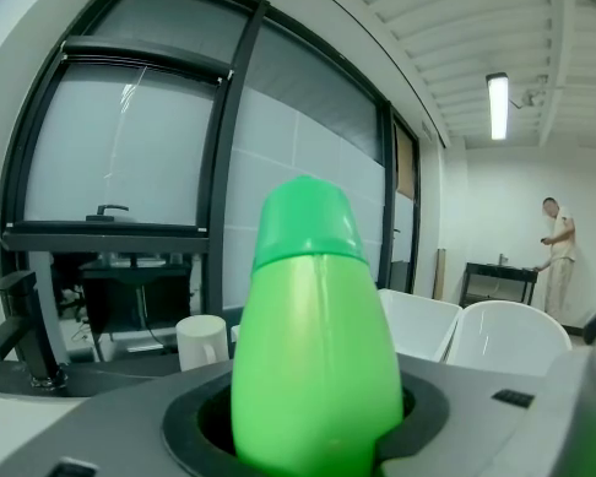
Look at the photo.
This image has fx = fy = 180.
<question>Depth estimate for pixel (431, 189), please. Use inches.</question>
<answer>About 86.4 inches.</answer>
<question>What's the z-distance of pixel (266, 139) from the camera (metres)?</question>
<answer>About 0.973 metres.</answer>
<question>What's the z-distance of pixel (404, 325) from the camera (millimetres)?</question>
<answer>About 1353 millimetres.</answer>
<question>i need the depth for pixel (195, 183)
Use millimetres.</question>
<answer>About 757 millimetres.</answer>
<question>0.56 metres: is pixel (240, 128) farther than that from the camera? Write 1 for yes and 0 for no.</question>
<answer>1</answer>
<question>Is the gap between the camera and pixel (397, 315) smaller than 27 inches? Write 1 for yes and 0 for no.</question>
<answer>0</answer>
